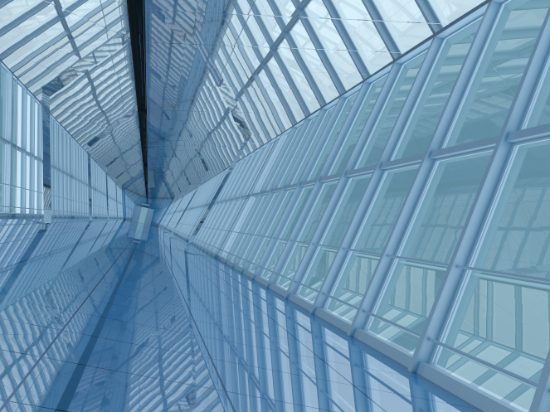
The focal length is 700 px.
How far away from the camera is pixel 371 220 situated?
26.2 meters

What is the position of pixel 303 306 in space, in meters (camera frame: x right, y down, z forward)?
(0.42, 1.43, 11.52)

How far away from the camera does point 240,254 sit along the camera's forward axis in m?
20.7

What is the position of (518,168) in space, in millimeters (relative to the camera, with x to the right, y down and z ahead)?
(11914, -1830, 35477)

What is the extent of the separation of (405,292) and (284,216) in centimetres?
1204

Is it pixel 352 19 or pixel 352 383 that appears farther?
pixel 352 19

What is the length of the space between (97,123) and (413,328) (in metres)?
14.4

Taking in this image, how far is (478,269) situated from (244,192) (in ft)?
62.3

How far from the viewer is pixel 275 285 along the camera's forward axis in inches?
558

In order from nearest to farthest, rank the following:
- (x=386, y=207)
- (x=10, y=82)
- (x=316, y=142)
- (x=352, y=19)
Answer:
(x=352, y=19) → (x=10, y=82) → (x=386, y=207) → (x=316, y=142)

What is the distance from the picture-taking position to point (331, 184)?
2666 cm

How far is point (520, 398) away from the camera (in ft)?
116

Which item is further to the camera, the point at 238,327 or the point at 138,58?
the point at 138,58

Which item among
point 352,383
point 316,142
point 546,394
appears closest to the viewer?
point 546,394

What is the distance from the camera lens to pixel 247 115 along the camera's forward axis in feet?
67.5

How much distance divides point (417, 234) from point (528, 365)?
11.0 m

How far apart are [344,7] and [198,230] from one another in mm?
16248

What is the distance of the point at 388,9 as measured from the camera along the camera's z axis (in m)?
9.71

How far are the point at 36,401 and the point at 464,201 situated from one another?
1173 inches

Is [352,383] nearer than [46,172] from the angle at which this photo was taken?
Yes

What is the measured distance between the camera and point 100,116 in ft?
83.2

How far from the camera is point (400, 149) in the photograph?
2908cm

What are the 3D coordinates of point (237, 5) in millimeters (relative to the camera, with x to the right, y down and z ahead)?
(-524, -2722, 9495)
